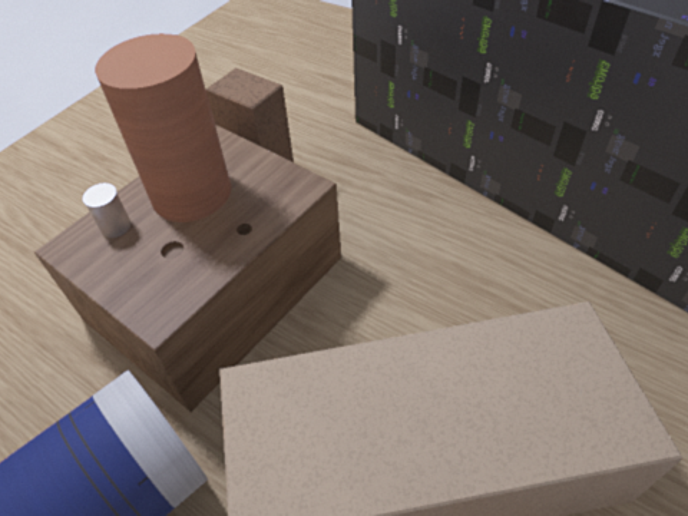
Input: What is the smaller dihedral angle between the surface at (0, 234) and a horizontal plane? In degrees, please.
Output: 0
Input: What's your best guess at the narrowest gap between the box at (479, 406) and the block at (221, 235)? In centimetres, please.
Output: 2
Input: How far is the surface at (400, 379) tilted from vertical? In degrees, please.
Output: 90
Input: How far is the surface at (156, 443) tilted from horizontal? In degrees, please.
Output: 36
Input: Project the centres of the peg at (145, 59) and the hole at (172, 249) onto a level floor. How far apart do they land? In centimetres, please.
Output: 4
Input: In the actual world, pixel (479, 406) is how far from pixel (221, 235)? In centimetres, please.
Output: 12
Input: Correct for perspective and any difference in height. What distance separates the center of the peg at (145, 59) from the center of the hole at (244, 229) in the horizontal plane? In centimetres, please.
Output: 4
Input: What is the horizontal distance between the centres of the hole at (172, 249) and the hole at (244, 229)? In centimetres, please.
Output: 3
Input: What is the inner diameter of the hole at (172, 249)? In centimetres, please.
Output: 1
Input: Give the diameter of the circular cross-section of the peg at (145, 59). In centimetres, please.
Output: 4
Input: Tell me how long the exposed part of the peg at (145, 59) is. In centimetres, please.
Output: 7
